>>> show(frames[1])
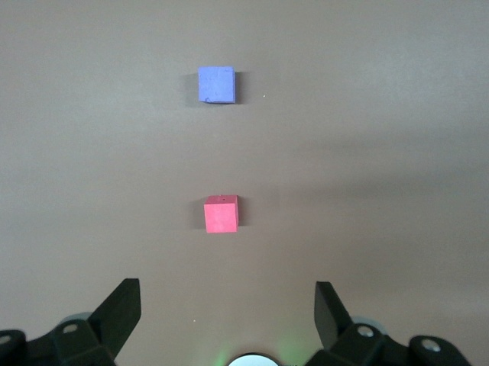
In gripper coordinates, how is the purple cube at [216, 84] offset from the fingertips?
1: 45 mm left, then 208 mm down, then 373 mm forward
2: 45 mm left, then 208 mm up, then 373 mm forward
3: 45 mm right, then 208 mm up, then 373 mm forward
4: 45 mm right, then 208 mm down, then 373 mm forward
2
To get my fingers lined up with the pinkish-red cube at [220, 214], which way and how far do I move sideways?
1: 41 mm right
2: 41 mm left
2
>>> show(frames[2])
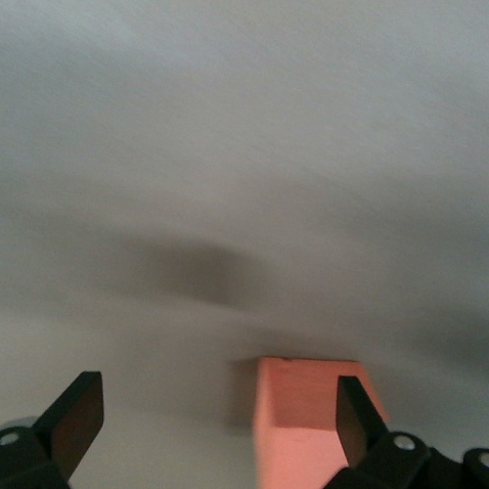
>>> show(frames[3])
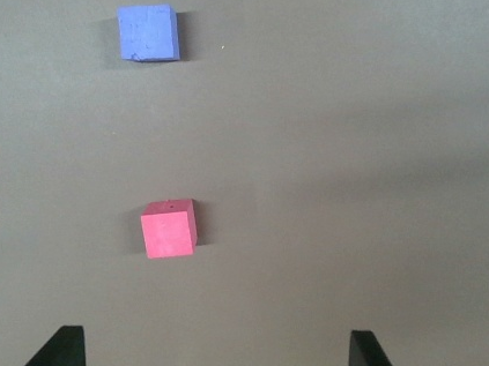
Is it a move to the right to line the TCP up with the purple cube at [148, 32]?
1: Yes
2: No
2
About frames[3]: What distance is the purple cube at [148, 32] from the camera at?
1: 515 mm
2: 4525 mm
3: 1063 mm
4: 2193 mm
1
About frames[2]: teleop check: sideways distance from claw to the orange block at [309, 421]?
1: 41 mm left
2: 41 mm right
2
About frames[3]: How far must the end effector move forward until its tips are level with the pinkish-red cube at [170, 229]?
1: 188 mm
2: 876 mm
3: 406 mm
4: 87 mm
3
